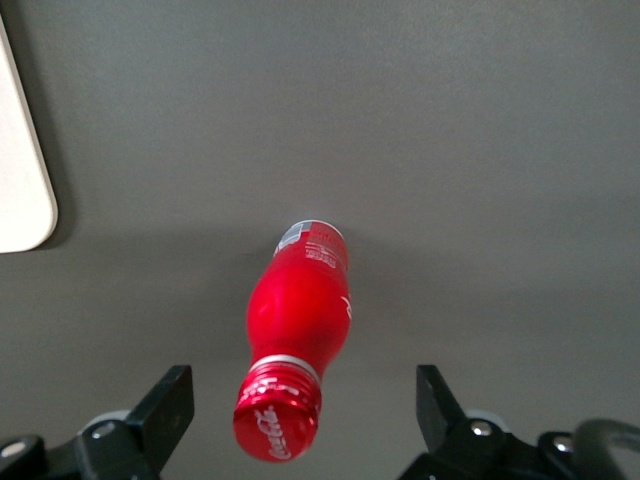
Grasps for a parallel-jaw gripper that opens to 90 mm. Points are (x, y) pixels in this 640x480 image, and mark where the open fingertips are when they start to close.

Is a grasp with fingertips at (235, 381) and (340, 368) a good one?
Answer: Yes

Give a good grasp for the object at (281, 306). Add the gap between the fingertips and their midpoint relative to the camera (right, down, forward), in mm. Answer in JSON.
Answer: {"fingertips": [[212, 299], [364, 419]], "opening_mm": 71, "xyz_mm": [-11, 43, 135]}

